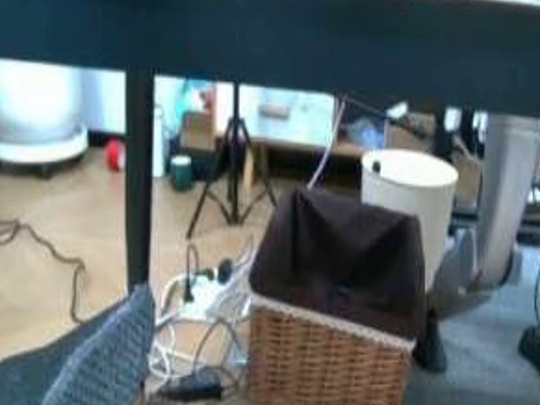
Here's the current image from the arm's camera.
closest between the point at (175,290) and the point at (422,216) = the point at (422,216)
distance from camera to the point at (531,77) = 0.29 meters
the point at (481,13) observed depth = 0.28 meters
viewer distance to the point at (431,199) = 1.43 meters
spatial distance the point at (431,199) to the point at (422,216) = 0.04 meters
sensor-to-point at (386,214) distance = 1.40 meters
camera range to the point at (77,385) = 0.09 meters
